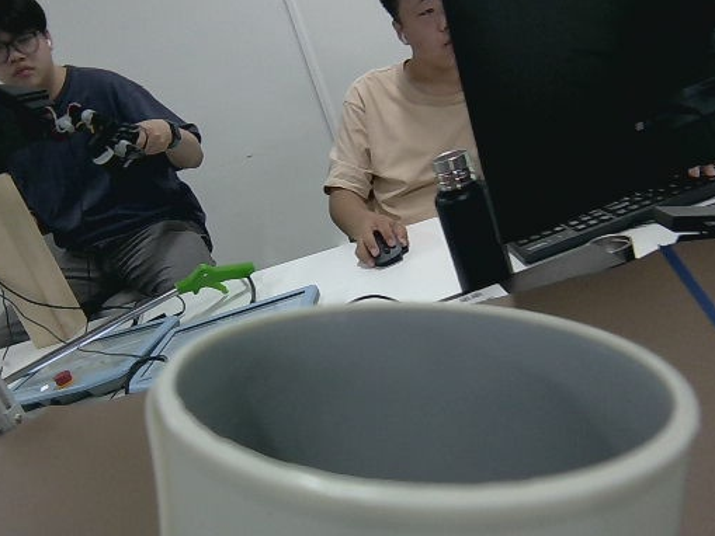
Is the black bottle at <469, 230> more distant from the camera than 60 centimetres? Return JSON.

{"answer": true}

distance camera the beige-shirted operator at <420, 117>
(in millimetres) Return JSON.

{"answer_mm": 1517}

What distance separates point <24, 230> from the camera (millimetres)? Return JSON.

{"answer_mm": 1454}

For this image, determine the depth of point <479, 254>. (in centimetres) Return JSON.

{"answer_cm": 80.0}

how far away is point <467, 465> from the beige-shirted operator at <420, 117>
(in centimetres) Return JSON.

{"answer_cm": 143.3}

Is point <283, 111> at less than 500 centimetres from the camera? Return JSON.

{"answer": true}

